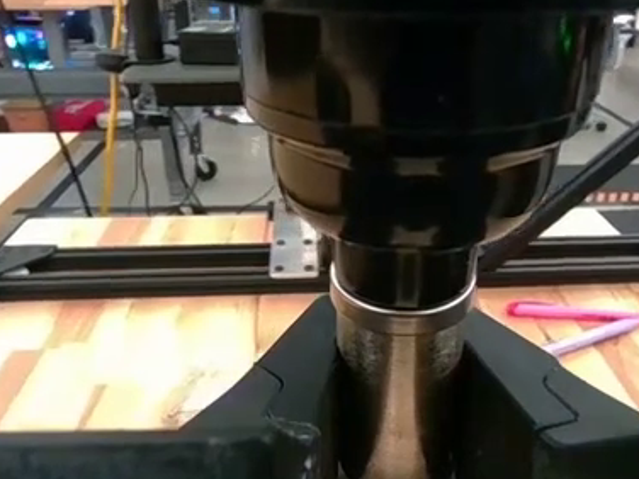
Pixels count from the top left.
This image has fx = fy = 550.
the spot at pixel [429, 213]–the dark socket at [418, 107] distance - 1.3 cm
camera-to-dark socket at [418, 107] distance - 5.5 cm
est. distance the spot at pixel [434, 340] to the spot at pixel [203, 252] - 49.0 cm
